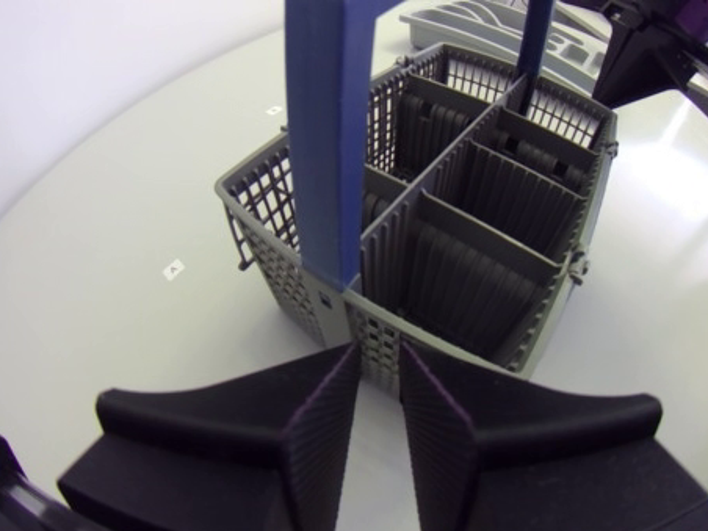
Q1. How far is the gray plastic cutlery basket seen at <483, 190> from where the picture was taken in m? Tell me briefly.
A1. The gray plastic cutlery basket seen at <483, 190> sits about 0.184 meters away.

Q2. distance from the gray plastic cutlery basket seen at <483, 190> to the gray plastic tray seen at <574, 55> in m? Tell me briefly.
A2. About 0.548 meters.

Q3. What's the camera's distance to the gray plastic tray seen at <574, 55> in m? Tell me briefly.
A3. It's roughly 0.502 meters from the lens.

